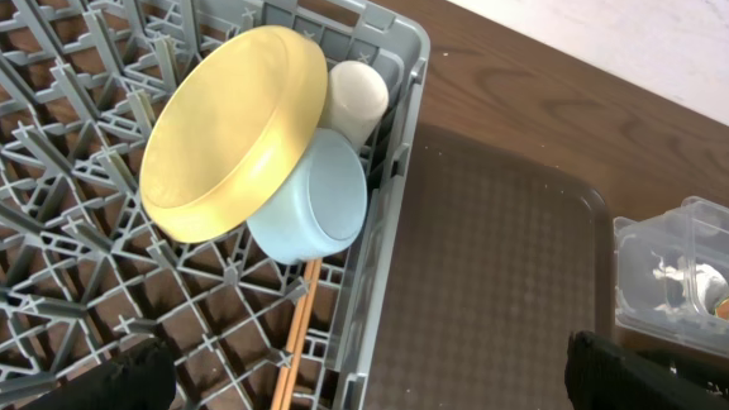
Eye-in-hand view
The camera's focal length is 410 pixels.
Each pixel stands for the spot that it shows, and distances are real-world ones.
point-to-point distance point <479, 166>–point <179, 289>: 348 mm
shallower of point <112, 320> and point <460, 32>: Point <112, 320>
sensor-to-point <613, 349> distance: 81 mm
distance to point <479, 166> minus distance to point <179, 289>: 135 mm
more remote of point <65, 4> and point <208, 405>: Point <65, 4>
